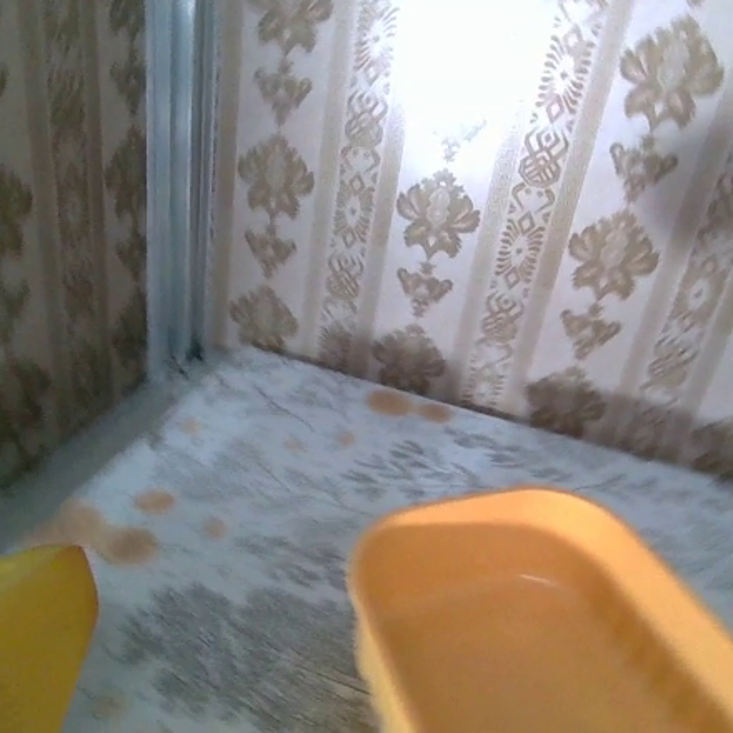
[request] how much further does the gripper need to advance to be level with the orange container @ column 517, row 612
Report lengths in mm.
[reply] 196mm
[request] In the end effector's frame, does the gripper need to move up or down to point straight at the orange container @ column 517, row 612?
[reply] down
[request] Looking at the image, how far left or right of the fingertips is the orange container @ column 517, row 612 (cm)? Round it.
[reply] right: 6cm
